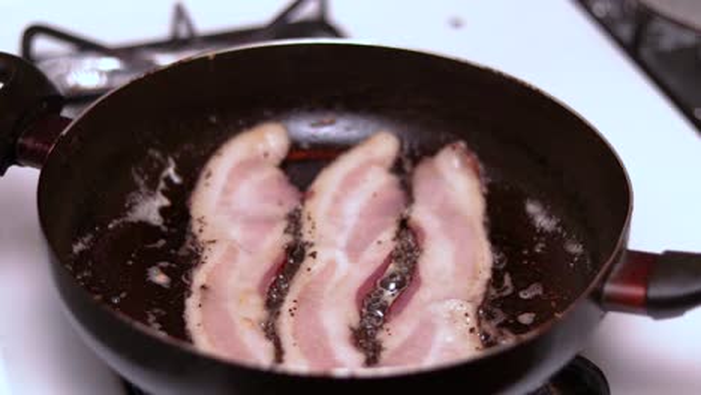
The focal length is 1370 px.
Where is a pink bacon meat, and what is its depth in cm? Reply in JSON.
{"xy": [240, 243], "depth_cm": 63.1}
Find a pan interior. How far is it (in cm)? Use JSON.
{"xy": [327, 111], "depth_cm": 70.4}
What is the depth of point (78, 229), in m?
0.612
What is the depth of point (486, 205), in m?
0.656
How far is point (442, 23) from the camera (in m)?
0.798
